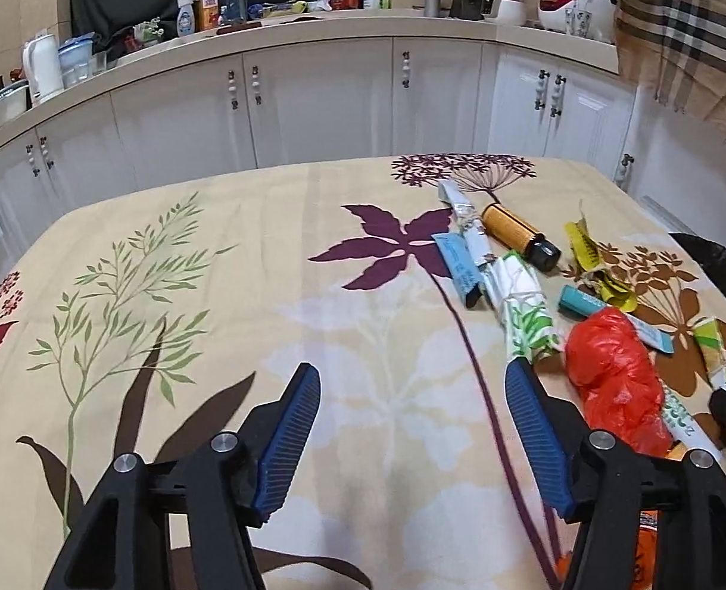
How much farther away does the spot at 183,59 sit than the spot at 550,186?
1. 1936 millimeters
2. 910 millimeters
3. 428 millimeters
3. 428 millimeters
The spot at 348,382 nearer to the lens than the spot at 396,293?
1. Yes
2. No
1. Yes
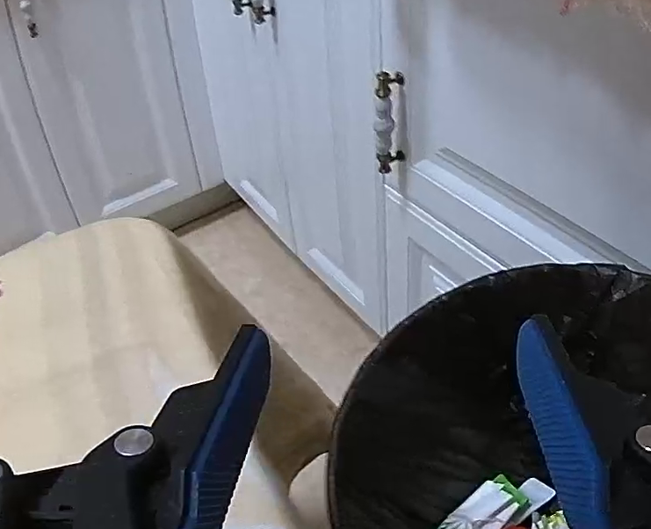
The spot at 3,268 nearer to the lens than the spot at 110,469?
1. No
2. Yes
1. No
